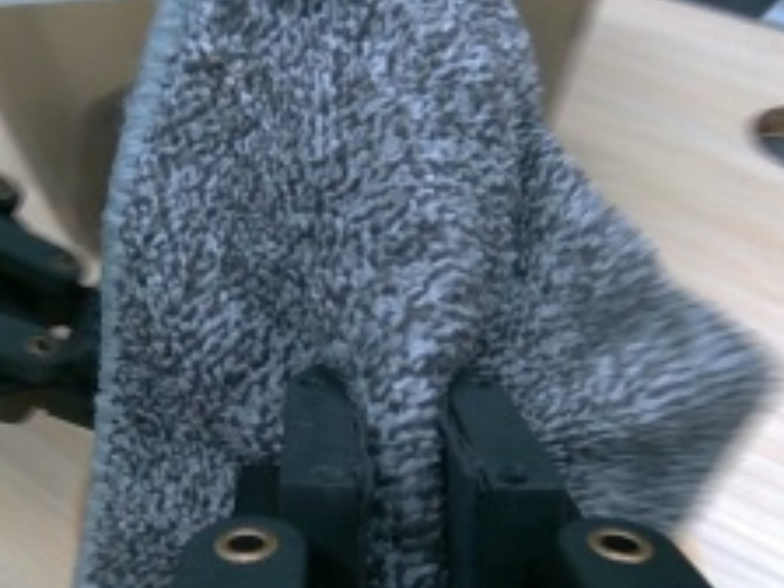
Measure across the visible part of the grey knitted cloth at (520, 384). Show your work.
Real size ≈ 10.2 cm
Edge pixels: (101, 350), (764, 405)
Apparent size = sqrt((764 - 101)^2 + (405 - 350)^2) = 665 px
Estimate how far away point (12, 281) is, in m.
0.172
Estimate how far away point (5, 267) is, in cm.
16.7
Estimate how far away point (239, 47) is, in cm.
10.5
